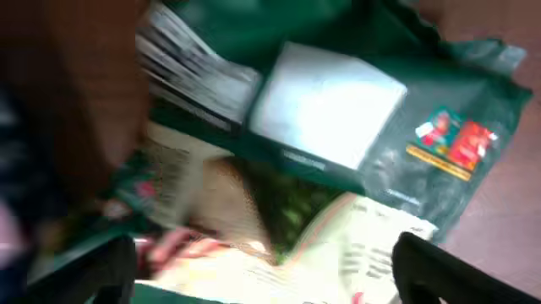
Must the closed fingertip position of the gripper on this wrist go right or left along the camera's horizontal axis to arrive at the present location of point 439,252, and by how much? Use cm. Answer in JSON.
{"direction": "right", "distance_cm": 4.8}

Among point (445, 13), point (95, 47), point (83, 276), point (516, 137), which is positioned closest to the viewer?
point (83, 276)

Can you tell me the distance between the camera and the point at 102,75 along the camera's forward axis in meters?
0.163

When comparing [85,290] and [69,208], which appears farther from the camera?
[69,208]

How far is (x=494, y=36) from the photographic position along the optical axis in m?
0.196

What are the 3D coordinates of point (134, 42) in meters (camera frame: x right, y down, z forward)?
(-0.080, -0.065, 0.160)

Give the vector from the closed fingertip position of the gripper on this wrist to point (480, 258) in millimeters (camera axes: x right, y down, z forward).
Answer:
(200, 68, 163)

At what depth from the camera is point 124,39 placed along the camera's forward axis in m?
0.159

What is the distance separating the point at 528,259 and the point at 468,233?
0.086 metres

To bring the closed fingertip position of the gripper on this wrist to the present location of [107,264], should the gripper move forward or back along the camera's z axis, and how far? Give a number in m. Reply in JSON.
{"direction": "back", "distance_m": 0.017}

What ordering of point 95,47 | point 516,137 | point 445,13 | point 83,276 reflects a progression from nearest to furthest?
point 83,276, point 95,47, point 445,13, point 516,137

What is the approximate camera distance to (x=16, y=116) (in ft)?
0.510

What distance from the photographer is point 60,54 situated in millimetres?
156

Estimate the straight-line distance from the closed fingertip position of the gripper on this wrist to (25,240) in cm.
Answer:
13.3

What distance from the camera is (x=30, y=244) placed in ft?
0.464

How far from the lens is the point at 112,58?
16.1 cm

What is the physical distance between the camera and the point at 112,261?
80 millimetres

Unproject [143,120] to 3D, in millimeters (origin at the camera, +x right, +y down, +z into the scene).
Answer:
(-81, -20, 173)

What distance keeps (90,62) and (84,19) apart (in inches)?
0.93

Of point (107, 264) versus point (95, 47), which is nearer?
point (107, 264)

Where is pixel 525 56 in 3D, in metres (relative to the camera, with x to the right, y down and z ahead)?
(0.190, -0.072, 0.204)

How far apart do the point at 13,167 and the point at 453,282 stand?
0.199m

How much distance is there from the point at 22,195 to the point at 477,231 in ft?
1.115

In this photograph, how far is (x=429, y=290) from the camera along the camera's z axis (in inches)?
3.12

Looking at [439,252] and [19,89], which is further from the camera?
[19,89]

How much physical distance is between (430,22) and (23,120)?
0.868 feet

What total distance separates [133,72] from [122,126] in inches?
1.35
